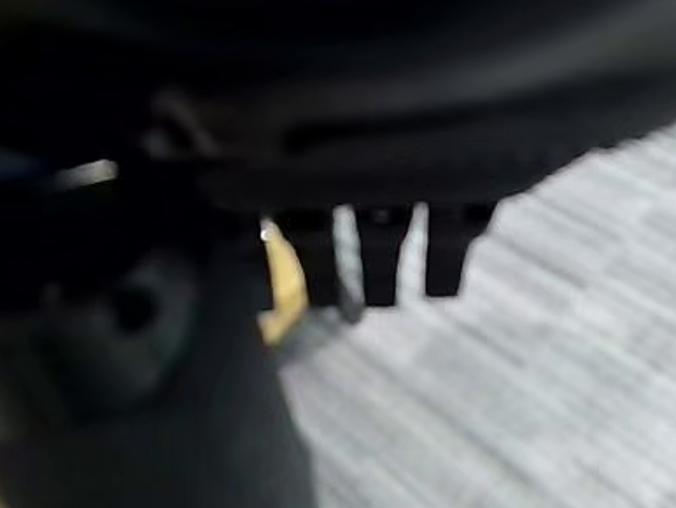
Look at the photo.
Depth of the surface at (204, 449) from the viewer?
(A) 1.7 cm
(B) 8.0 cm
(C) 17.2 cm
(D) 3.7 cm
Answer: B
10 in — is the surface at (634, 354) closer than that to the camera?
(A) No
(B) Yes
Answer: A
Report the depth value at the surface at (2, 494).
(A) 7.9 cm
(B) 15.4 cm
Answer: A
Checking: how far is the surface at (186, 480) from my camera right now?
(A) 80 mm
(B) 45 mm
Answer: A
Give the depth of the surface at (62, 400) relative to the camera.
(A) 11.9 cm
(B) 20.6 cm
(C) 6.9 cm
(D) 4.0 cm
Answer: C
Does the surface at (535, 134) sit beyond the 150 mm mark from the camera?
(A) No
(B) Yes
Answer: A
